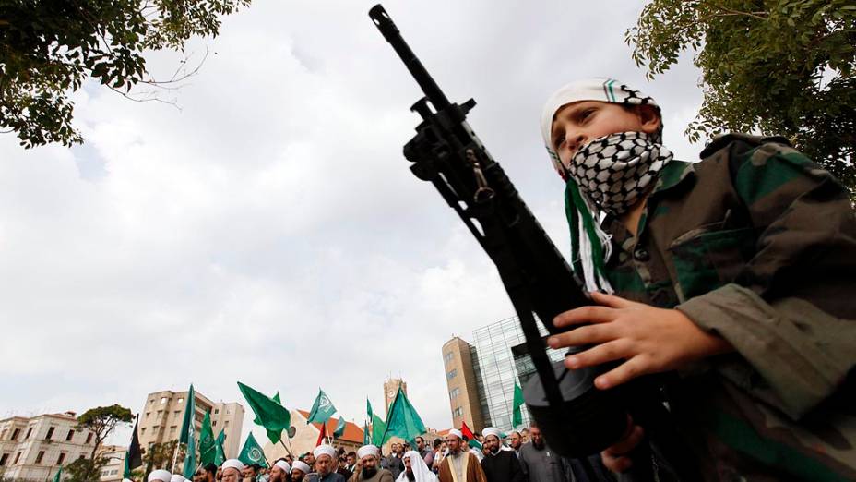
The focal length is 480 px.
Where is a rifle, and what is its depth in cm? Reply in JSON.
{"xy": [513, 259], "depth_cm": 65.1}
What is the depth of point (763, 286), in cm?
52.5
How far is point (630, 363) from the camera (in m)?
0.541
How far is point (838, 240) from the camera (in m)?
0.492
